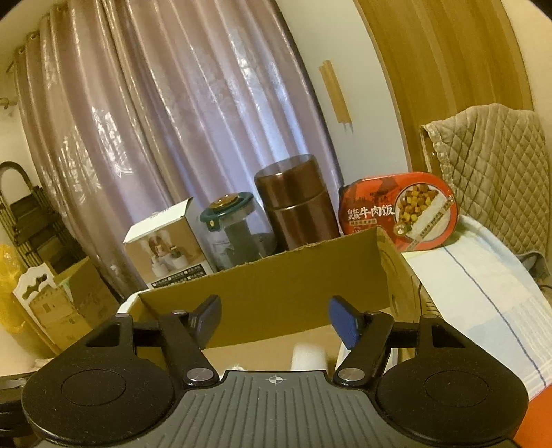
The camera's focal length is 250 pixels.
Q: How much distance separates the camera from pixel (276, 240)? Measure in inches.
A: about 18.2 inches
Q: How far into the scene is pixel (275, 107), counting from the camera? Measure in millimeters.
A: about 1135 millimeters
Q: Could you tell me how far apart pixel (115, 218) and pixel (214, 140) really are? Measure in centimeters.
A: about 79.4 centimeters
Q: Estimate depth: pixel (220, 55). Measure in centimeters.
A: about 101.3 centimeters
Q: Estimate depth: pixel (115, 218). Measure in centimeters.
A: about 138.0 centimeters
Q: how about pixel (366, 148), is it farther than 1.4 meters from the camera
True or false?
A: false
